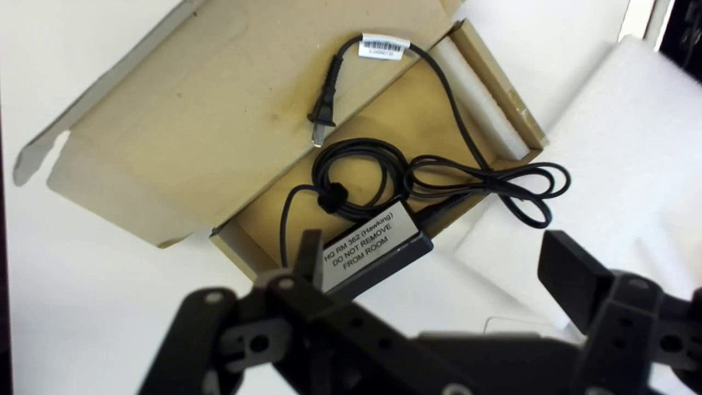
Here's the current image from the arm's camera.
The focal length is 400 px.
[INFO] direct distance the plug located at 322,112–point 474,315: 0.250 m.
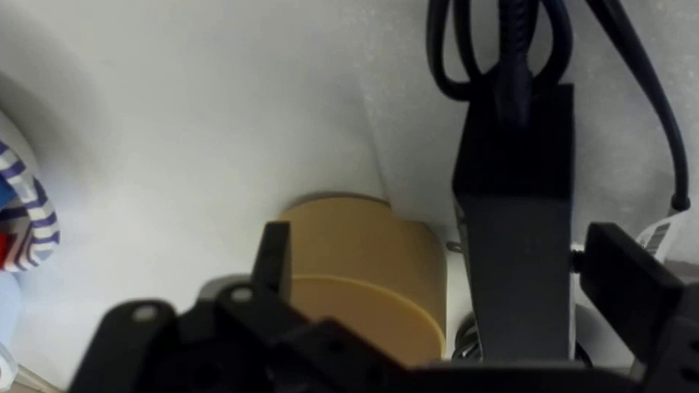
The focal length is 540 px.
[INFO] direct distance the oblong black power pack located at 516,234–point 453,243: 0.103 m.
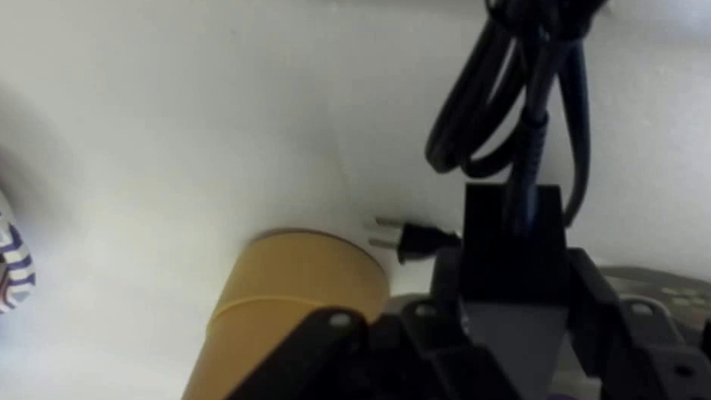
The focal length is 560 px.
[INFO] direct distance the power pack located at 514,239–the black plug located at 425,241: 0.123 m.
